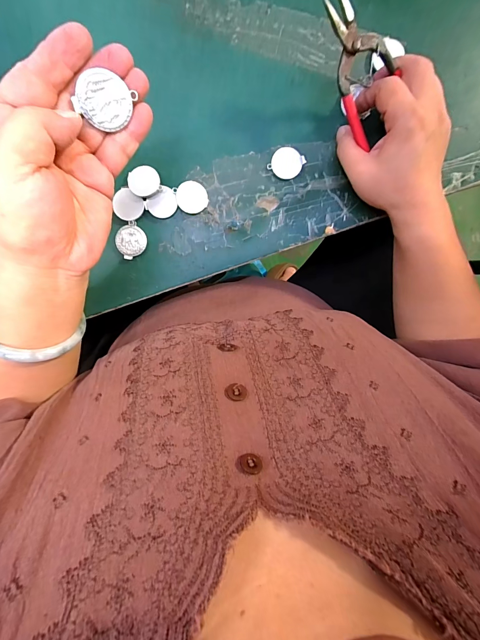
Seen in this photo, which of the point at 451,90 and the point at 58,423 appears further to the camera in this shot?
the point at 451,90

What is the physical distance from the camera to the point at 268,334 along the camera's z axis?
9.10 inches

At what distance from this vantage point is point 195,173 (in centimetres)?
28.8

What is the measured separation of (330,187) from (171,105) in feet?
0.563

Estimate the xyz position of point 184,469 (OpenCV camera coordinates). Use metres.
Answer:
(-0.029, 0.079, 0.156)

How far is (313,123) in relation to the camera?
287 millimetres

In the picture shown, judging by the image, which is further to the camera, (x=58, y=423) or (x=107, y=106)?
(x=58, y=423)

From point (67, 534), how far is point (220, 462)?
0.075 m

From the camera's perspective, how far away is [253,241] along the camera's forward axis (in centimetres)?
30.1

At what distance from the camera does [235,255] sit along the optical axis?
30.2cm

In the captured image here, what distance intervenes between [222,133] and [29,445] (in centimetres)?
29.5

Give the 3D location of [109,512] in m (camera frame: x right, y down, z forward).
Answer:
(-0.062, 0.091, 0.140)

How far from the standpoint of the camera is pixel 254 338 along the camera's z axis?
0.229 metres

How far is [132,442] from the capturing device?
0.540 ft

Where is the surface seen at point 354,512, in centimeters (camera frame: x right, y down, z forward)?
(5.9, 9.9, 15.3)

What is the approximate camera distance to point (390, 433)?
0.601 ft

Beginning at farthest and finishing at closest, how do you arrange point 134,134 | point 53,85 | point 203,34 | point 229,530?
point 203,34 → point 134,134 → point 53,85 → point 229,530

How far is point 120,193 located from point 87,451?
0.228 meters

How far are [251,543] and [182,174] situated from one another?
0.963ft

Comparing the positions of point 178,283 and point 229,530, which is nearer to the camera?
point 229,530

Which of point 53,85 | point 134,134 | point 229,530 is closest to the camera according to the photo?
point 229,530

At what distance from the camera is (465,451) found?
0.175 metres

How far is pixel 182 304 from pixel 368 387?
8.61 inches
